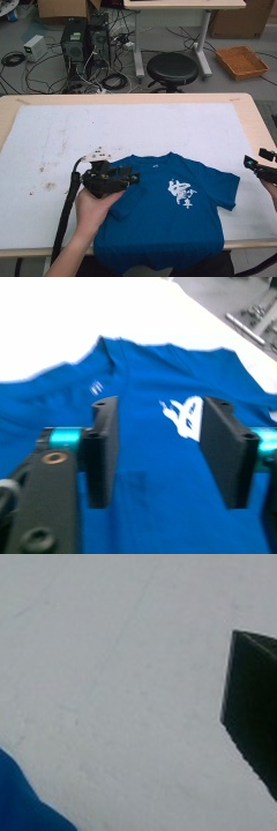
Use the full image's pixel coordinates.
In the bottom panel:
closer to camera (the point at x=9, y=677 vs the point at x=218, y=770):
point at x=218, y=770
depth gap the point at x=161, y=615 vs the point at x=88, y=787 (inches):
3.3
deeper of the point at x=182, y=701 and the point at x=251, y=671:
point at x=182, y=701
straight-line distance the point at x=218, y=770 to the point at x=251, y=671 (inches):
4.7
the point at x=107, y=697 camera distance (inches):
9.7
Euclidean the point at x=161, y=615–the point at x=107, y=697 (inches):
3.0
